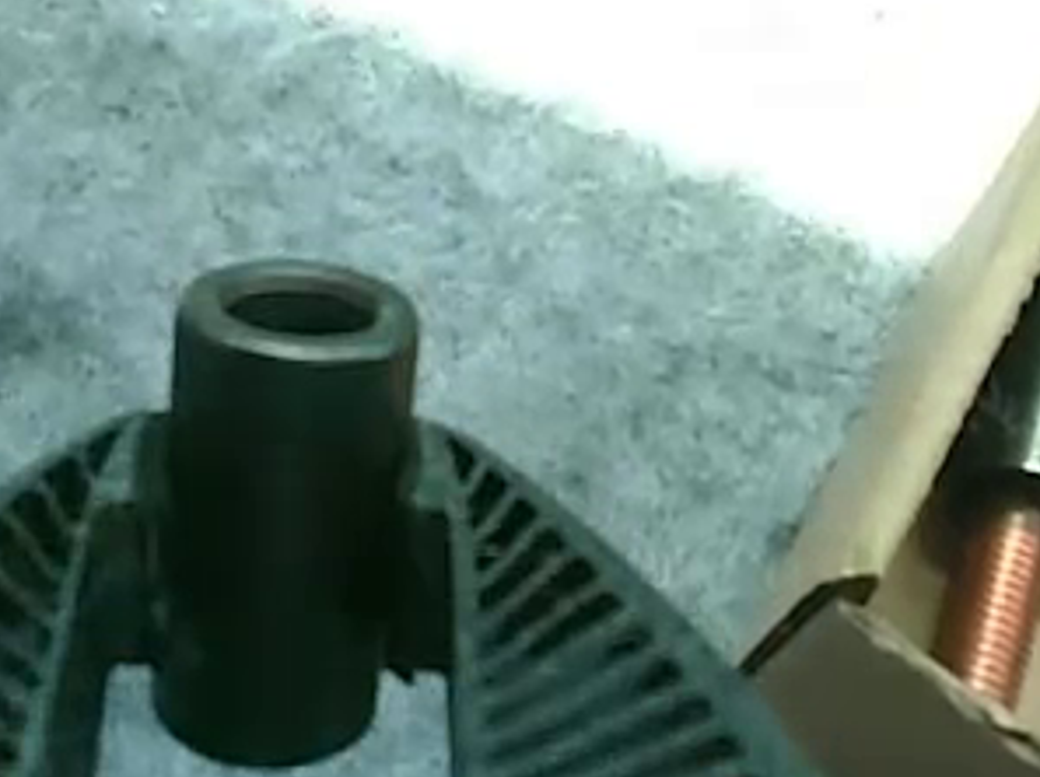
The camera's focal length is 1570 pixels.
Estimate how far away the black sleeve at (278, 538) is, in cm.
12.4
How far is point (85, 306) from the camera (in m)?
0.212
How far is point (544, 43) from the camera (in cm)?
24.2
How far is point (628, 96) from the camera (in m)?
0.238
